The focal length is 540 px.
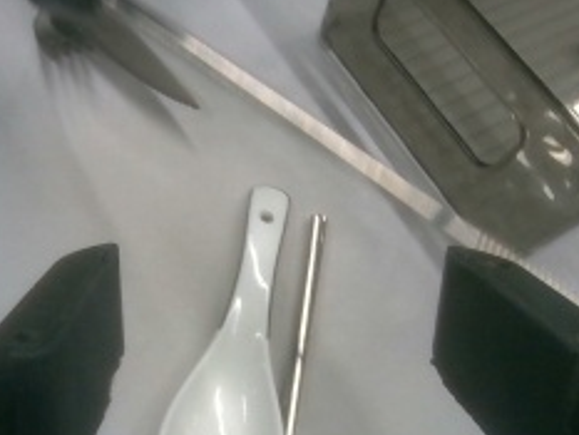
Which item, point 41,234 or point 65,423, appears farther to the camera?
point 41,234

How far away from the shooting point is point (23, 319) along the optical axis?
0.072 meters

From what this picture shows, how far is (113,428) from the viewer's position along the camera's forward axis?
18.3cm

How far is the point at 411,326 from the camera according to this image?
22.5 centimetres

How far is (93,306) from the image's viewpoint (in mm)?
83

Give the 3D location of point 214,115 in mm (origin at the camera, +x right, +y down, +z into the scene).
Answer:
(-35, -47, 252)

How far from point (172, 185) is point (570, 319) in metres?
0.180

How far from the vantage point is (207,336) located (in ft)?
0.675

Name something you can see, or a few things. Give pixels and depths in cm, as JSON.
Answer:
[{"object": "white ceramic spoon", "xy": [227, 413], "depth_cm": 18.5}, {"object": "thin metal chopstick", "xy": [301, 346], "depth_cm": 21.1}]

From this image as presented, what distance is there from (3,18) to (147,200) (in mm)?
121

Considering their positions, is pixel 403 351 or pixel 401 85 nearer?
pixel 403 351

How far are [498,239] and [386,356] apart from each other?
6.9 cm

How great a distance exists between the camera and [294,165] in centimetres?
24.8

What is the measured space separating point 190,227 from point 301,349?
0.068 metres

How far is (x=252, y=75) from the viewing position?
266 millimetres

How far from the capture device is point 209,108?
25.3 centimetres

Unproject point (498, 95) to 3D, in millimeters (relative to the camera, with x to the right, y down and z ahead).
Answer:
(73, -43, 203)

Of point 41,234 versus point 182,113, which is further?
point 182,113
